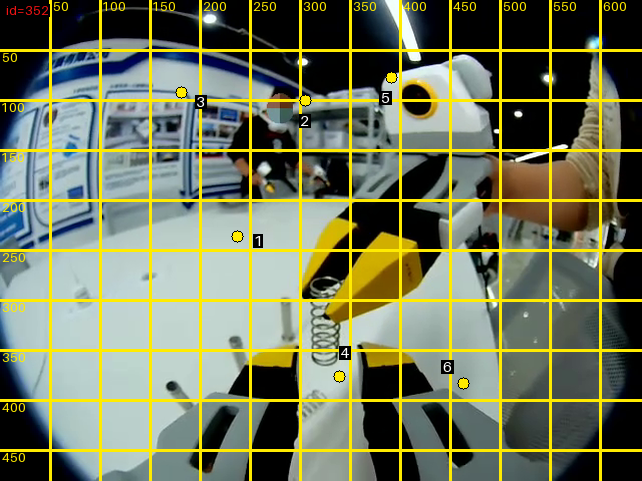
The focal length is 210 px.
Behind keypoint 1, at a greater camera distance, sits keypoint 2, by 67.0 inches.
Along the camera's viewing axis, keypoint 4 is 7.5 inches out.
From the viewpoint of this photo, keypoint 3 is 52.9 inches away.
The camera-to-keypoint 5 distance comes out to 4.2 inches.
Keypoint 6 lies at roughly 6.4 inches from the camera.
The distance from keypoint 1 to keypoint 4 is 20.7 inches.
